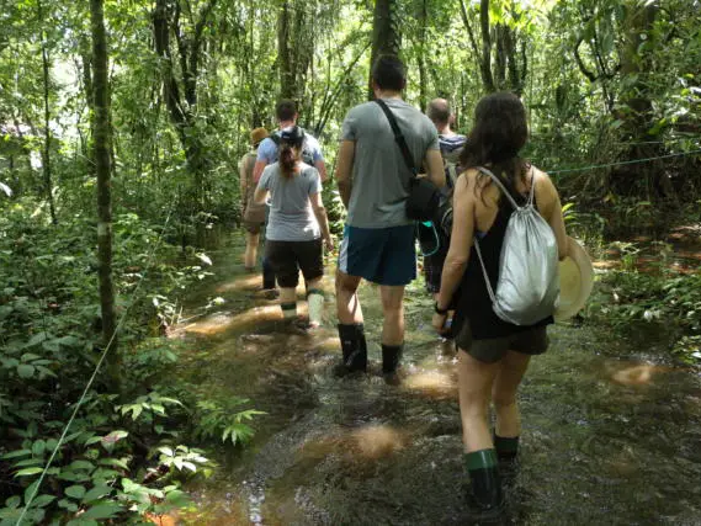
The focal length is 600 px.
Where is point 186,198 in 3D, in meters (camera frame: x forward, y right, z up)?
(11.65, -3.17, 1.24)

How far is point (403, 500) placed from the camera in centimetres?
306

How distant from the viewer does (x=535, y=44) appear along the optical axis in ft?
70.5

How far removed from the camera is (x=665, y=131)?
32.2 feet

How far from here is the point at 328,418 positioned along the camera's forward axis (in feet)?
13.3

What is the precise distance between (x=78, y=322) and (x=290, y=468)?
1742 mm

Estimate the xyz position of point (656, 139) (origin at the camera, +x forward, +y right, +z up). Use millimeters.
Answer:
(10545, 5304, 2139)

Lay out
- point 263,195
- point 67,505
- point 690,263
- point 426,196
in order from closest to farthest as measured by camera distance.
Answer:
point 67,505 → point 426,196 → point 263,195 → point 690,263

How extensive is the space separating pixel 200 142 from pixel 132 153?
2652 millimetres

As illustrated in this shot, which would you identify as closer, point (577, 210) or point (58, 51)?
point (58, 51)

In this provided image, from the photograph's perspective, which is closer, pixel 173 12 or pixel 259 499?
pixel 259 499

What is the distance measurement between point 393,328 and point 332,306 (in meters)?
2.40

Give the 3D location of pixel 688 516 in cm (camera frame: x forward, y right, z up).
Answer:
(284, 158, -118)

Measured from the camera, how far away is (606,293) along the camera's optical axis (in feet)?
21.9

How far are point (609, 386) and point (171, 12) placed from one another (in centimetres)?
1133

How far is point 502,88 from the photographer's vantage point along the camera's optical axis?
52.0 feet

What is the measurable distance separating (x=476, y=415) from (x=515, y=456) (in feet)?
1.83

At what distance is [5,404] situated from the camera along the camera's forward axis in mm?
2989

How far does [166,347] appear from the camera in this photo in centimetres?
423

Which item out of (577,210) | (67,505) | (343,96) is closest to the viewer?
(67,505)

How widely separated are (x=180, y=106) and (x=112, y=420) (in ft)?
31.8

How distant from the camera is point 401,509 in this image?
298cm
